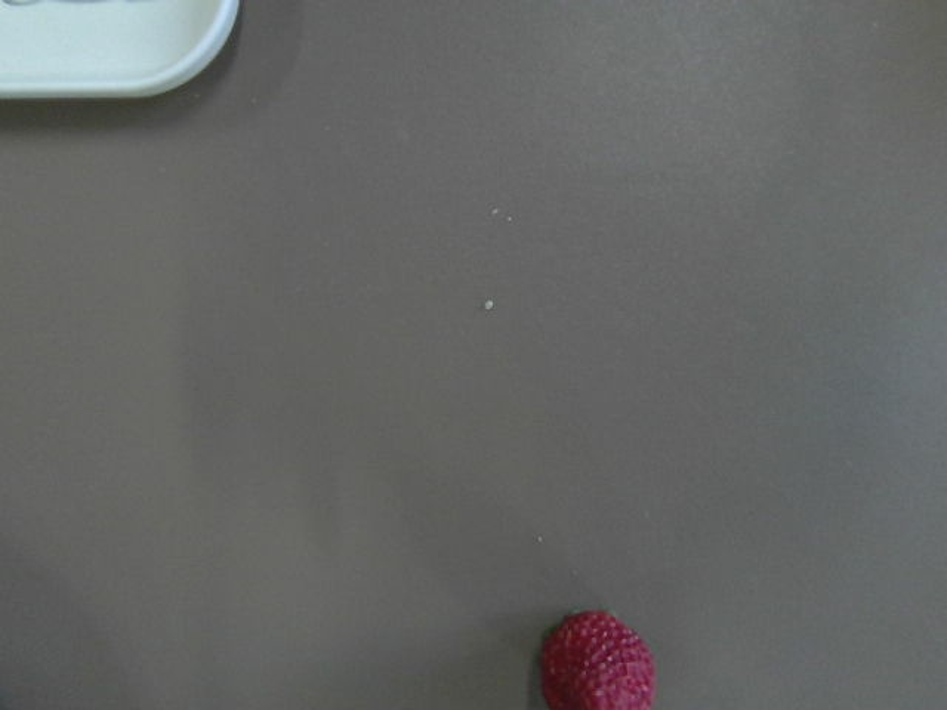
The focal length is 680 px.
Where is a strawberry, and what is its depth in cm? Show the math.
Position in the image: (597, 661)
Edge pixels: (539, 660), (653, 660)
Size in pixels = 653 - 539 = 114 px
True size ≈ 3.2 cm
Distance from the camera = focal length × true size / size in pixels = 680 × 3.2 / 114 = 19.1 cm
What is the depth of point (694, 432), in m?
0.203
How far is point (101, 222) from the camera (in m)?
0.226
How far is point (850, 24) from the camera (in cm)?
20.3
